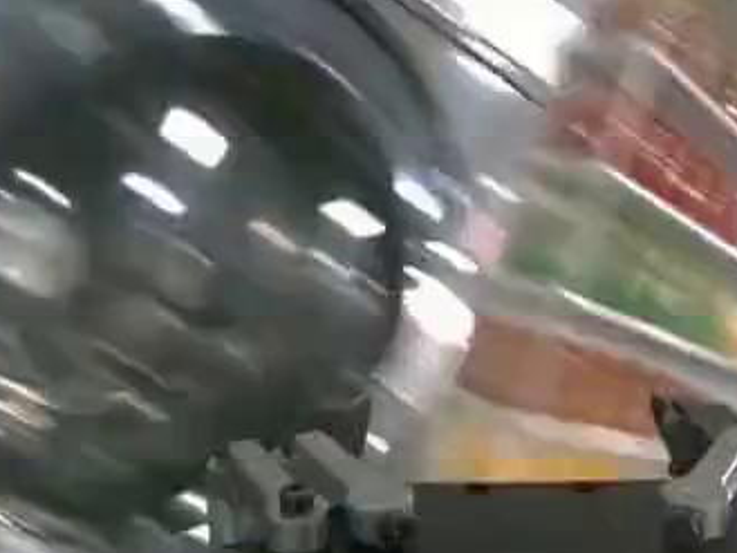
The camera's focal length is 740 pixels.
What's nearer the camera in this picture, the surface at [346, 370] or the surface at [88, 549]?
The surface at [88, 549]
Quick one: depth of the surface at [700, 162] in cm?
197.7 cm
Which one's nearer, the surface at [473, 220] or the surface at [196, 81]?
The surface at [196, 81]
Identify the one closer to the camera: the surface at [431, 336] or the surface at [695, 117].
The surface at [431, 336]
Let me check the distance from the surface at [196, 81] to the surface at [431, 336]. Answer in cm.
35.1 cm
So how far is the surface at [88, 549] from the surface at [346, 370] in cm?
26.0 cm
How far are the surface at [473, 220] and the surface at [695, 117] from each other in cm?
134.1 cm
